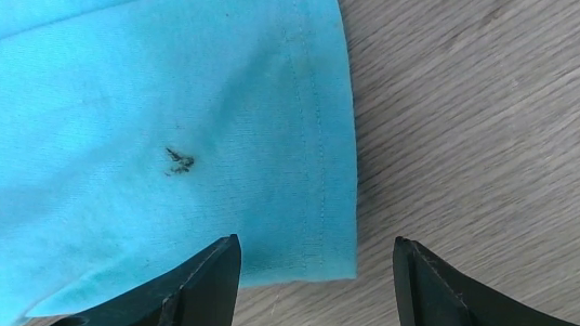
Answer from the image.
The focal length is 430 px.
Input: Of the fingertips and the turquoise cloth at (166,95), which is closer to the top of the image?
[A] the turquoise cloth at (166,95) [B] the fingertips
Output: A
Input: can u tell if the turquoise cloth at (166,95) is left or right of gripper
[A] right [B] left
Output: B
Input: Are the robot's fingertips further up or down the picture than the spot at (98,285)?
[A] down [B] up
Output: B
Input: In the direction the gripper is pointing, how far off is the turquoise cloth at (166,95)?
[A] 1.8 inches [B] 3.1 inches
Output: A
